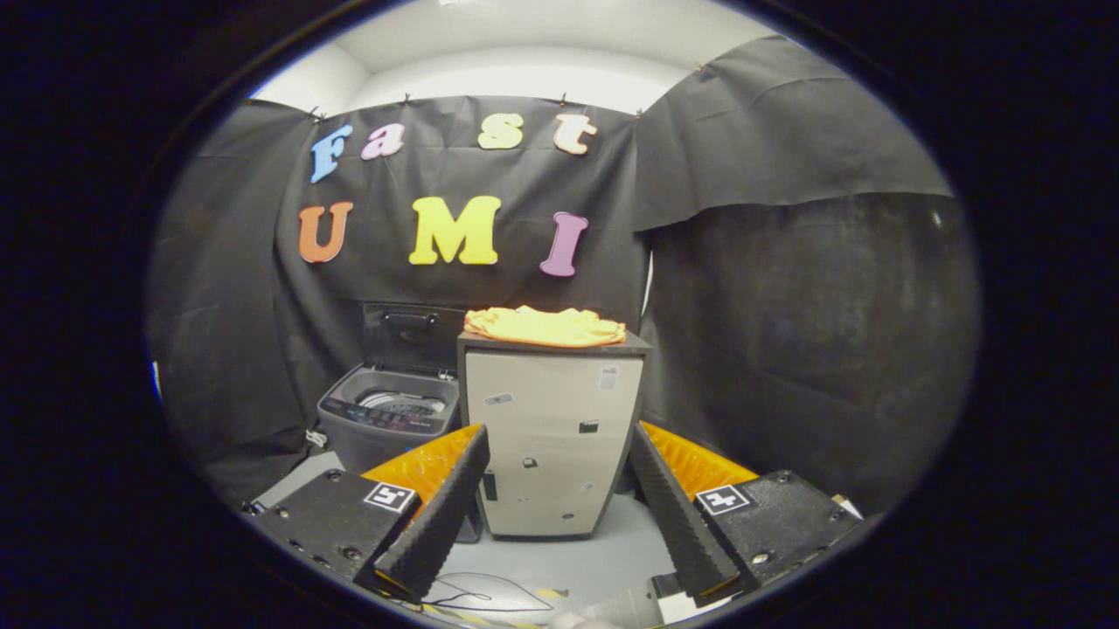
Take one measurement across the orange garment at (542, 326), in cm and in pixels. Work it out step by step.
Real size ≈ 34.0 cm
Opposite edges: (464, 322), (626, 331)
Apparent size = √((626 − 464)² + (331 − 322)²) = 162 px
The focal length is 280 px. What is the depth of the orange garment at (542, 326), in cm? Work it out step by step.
Distance = focal length × real size / apparent size = 280 × 34.0 / 162 = 58.8 cm
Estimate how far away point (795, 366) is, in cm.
47.7
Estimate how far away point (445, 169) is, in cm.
92.1
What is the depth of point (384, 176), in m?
0.856
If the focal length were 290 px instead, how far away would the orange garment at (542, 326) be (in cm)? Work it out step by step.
Distance = focal length × real size / apparent size = 290 × 34.0 / 162 = 60.9 cm
